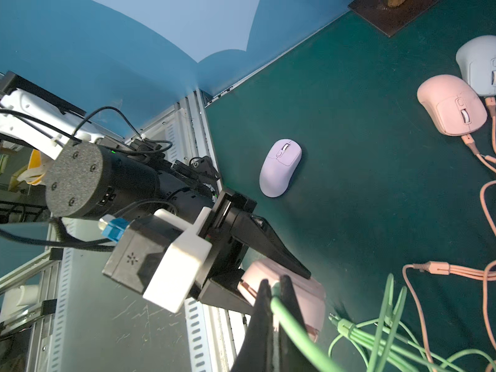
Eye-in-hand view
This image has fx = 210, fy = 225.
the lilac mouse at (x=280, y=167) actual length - 112 millimeters.
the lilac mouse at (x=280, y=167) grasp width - 60 millimeters.
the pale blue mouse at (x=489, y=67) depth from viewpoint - 320 millimeters.
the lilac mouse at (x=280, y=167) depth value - 387 millimeters.
